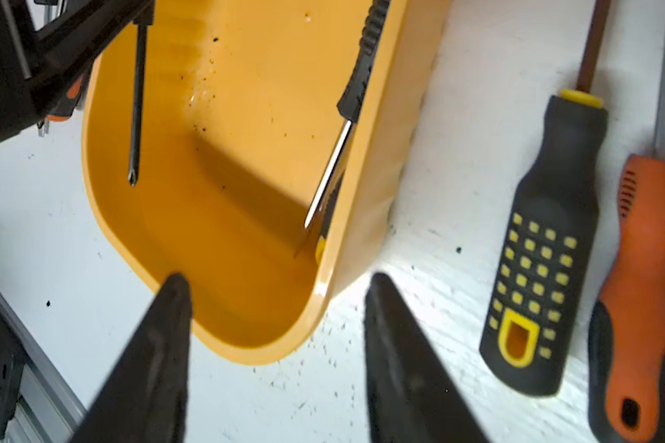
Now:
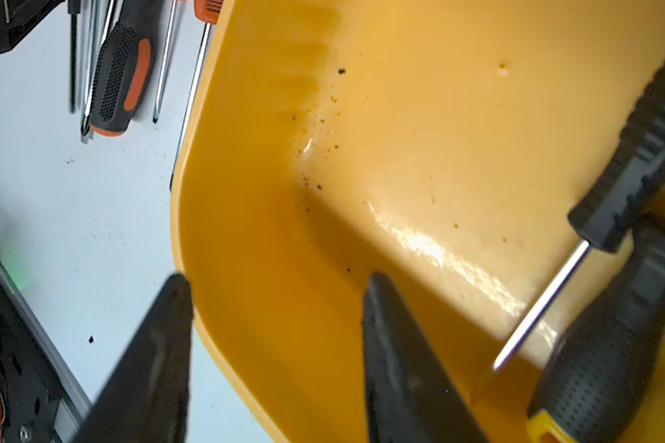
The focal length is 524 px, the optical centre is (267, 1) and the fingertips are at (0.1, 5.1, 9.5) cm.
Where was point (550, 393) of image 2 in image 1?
[326, 225]
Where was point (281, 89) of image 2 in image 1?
[172, 54]
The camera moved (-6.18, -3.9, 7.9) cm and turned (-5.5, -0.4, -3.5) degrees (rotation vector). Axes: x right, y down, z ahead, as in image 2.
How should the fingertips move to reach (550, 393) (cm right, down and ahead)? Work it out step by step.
In image 1: (326, 225)
Lens distortion: small
Without the rotation = (326, 225) rotated by (5.5, 0.4, 3.5) degrees = (316, 171)
Shift in x = 316 - 550 = -234 px
Pixels from centre = 316 - 267 = 49 px
Depth = (focal length · move right - pixels from centre · move ahead) / shift = (524 · (-6.18) - 49 · 7.9) / (-234) = (-3238.32 - 387.1) / (-234) = -3625.42 / (-234) = 15.5 cm
Right of the camera ≈ 8.4 cm
Down from the camera ≈ 10.9 cm
From the fingertips = (right, down, depth) - fingertips = (8.4, 10.9, 15.5) - (0.1, 5.1, 9.5) = (8.3, 5.8, 6.0) cm
Between the fingers? no
